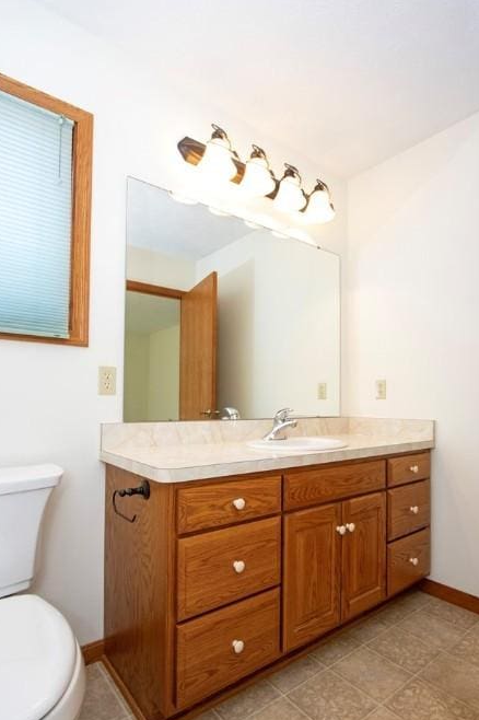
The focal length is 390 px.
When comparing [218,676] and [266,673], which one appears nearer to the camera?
[218,676]

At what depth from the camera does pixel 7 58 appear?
138 centimetres

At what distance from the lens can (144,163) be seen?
165cm

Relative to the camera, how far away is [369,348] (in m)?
2.24

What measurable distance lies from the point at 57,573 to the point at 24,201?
50.4 inches

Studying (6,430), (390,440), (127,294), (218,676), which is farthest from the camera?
(390,440)

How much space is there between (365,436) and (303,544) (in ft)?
3.24

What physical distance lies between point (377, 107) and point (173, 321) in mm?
1381

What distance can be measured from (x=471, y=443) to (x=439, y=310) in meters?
0.66

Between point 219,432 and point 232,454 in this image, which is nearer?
point 232,454

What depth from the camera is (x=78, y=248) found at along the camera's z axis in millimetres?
1464

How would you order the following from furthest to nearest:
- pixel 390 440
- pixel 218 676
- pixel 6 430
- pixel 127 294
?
pixel 390 440 → pixel 127 294 → pixel 6 430 → pixel 218 676

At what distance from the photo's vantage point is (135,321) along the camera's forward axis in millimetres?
1577

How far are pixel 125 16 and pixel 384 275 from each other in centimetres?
159

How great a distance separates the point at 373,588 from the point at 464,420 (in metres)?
0.86

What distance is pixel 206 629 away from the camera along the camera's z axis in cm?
107

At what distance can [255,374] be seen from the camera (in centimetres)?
191

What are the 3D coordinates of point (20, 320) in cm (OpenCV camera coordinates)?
(-73, -13, 135)

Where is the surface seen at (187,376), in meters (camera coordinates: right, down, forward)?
(-0.22, 0.08, 1.69)

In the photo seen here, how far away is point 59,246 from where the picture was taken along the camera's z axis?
1.44m

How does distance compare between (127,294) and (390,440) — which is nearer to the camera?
(127,294)

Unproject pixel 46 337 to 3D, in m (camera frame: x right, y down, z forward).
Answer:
(-0.66, -0.07, 1.37)

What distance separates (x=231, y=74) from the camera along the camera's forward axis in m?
1.72
